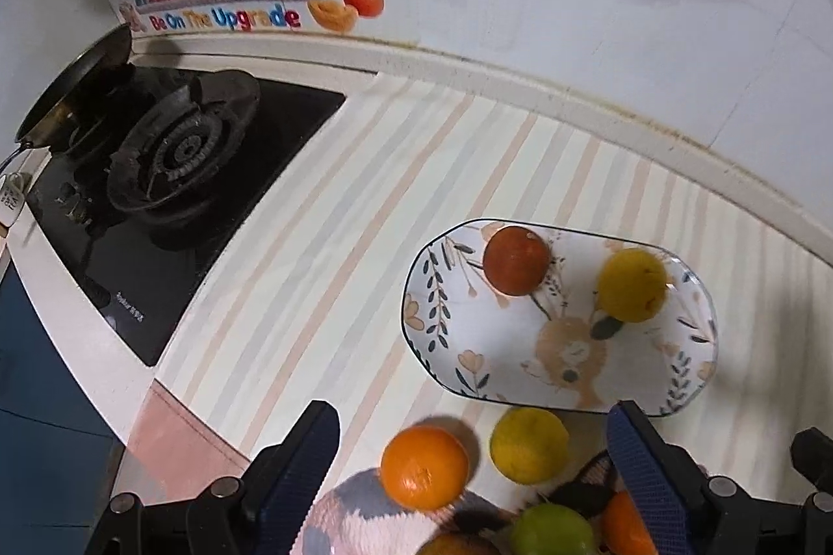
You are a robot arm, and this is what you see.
> Hey, how wide's the brownish fruit at (516, 257)?
2.0in
> Where along the depth axis is the brownish fruit at (516, 257), counting from the camera?
12.0in
> Work out how far the black stove at (177, 154) is from the camera's viewpoint.
15.8in
> the depth at the floral plate at (545, 348)?
13.0in
